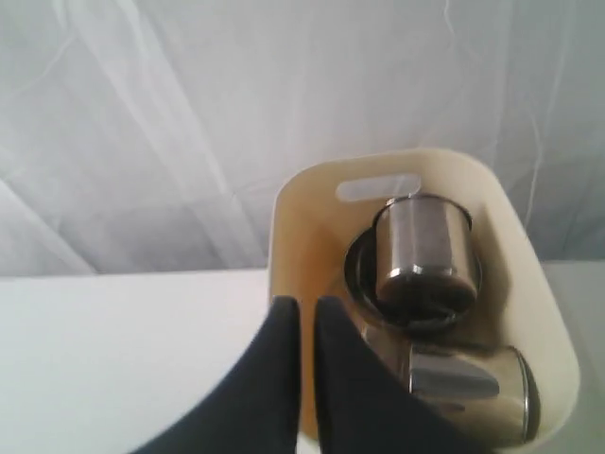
In this image, the surface at column 161, row 251 is behind the circle bin at column 294, row 228 by roughly 191 millimeters.
In this image, the surface at column 544, row 204 is behind the surface at column 488, row 72 by roughly 109 millimeters.
In this image, the surface at column 383, row 151 is behind the surface at column 517, row 256 by roughly 121 millimeters.
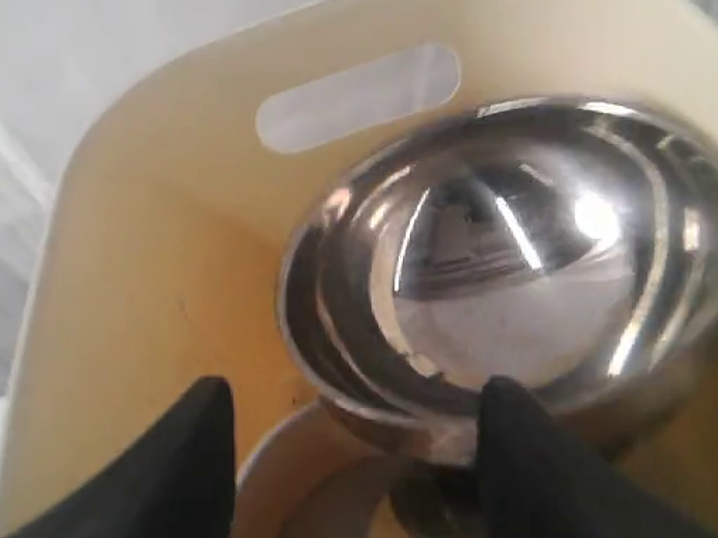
In this image, the circle bin at column 139, row 287 is behind the surface at column 177, row 420 by roughly 123 millimeters.
In this image, the surface at column 3, row 40 is behind the surface at column 183, row 355 by roughly 44 millimeters.
